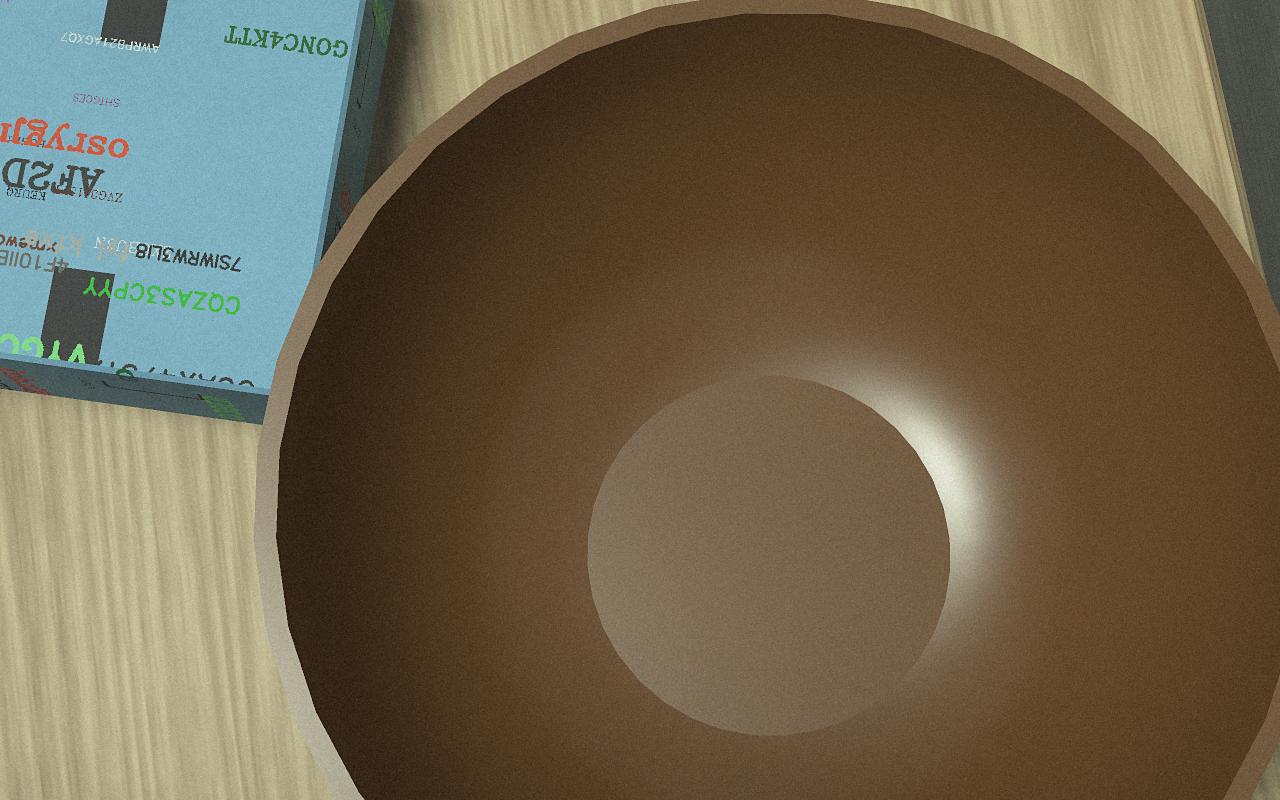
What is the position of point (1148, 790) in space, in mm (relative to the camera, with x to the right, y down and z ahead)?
(71, 54, 324)

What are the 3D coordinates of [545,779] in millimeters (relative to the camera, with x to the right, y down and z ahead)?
(-14, 56, 346)

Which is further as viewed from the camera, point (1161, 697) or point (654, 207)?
point (654, 207)

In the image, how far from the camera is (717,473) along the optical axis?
0.367 m

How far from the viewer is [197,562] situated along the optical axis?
36.8 cm

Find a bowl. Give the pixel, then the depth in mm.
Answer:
(779, 436), 368 mm

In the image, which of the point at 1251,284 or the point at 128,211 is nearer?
the point at 1251,284

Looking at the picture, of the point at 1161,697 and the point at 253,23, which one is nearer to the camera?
the point at 1161,697

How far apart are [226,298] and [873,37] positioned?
103 mm

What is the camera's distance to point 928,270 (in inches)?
14.23

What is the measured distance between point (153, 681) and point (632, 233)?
0.102 metres

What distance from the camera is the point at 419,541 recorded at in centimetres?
34.8

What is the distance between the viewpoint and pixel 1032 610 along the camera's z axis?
0.358 m

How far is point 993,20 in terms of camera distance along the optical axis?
386 millimetres

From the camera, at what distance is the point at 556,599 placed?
1.186 ft

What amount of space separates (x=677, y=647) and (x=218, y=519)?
0.076m

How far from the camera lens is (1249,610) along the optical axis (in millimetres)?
322

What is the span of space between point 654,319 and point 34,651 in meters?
0.110
